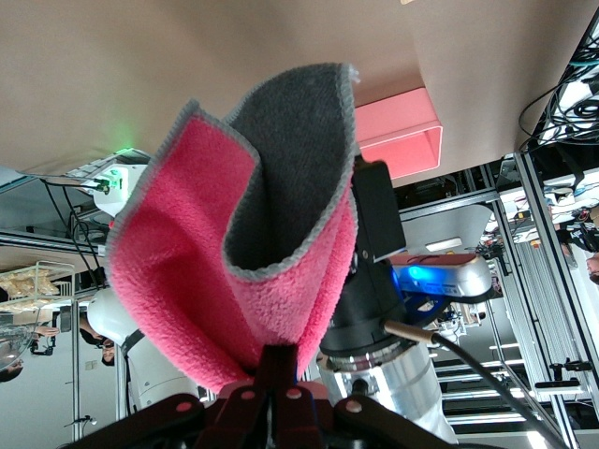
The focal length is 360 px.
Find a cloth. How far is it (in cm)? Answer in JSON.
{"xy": [231, 242], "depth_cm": 15.2}
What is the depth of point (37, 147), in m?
0.756
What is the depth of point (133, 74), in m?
0.597
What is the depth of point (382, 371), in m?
0.267
